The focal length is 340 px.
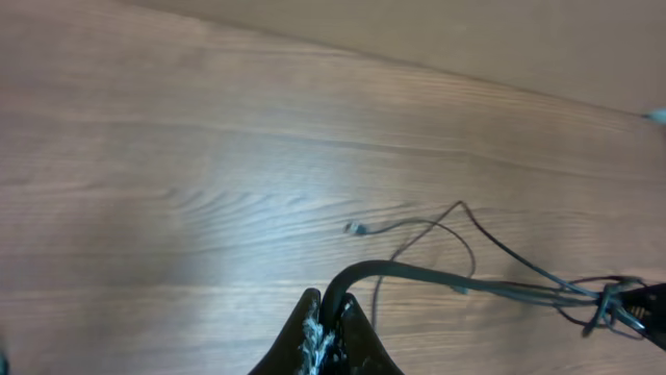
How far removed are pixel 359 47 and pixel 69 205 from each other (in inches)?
18.57

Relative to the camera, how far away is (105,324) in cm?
38.7

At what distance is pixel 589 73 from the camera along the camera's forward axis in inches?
25.91

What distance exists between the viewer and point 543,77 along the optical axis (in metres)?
0.67

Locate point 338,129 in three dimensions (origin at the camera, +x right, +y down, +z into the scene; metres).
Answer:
(0.007, -0.093, 0.539)

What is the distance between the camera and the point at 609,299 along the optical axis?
0.45 metres

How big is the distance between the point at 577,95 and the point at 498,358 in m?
0.59

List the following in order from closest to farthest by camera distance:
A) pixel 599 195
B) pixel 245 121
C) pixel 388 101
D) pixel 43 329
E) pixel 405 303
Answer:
pixel 43 329, pixel 245 121, pixel 405 303, pixel 388 101, pixel 599 195

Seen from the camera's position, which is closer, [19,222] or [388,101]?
[19,222]

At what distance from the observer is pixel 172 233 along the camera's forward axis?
0.43 meters

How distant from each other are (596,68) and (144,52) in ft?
2.56

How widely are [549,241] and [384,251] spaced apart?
0.37 m

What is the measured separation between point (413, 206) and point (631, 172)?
628 millimetres

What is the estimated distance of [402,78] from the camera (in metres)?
0.60

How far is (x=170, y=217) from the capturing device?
16.95 inches

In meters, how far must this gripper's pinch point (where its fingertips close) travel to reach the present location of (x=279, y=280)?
0.39

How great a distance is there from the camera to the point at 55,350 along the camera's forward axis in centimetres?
36.7

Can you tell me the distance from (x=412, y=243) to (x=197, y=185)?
0.34 m

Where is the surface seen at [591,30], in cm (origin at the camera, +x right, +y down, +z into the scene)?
(41.0, -25.1, 53.4)

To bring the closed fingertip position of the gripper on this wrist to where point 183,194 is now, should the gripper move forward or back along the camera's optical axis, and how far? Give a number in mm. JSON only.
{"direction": "forward", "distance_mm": 345}

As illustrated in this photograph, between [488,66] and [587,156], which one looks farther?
[587,156]

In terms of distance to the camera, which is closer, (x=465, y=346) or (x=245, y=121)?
(x=245, y=121)

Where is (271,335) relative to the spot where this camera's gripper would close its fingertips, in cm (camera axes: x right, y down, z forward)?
(-8.3, 16.3, 35.3)

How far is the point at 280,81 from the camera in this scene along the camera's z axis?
0.52m

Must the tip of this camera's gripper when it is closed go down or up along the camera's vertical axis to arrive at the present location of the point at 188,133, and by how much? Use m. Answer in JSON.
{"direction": "up", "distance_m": 0.107}

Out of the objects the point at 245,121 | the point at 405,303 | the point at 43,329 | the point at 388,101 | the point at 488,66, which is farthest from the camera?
the point at 488,66

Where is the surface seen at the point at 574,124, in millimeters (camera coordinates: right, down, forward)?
(544, -143, 757)
